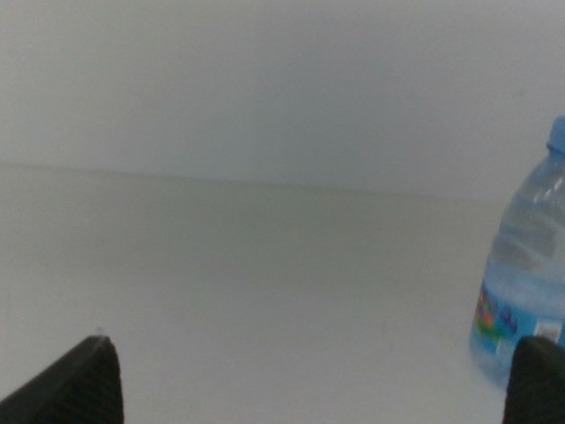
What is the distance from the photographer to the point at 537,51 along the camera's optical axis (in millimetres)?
583

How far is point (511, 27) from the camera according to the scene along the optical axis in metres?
0.573

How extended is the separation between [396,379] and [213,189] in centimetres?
31.4

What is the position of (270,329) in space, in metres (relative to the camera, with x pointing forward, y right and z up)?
(0.441, -0.008, -0.082)

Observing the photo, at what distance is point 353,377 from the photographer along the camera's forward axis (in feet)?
1.320

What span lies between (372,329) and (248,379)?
0.106 metres

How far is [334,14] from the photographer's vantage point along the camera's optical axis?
57.1 centimetres

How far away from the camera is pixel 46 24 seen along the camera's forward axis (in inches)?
22.97

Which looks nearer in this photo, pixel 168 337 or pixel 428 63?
pixel 168 337

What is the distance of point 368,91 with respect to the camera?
1.977 ft

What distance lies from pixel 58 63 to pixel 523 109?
0.444 metres

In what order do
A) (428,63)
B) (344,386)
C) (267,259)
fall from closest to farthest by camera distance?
1. (344,386)
2. (267,259)
3. (428,63)

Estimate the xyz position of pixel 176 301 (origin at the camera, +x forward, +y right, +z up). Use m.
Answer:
(0.463, -0.078, -0.066)

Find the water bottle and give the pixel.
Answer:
[546, 263]

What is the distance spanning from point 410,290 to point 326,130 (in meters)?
0.194

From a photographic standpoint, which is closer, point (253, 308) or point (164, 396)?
point (164, 396)

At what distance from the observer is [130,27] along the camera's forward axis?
58.2cm

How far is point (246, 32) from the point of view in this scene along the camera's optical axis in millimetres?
581
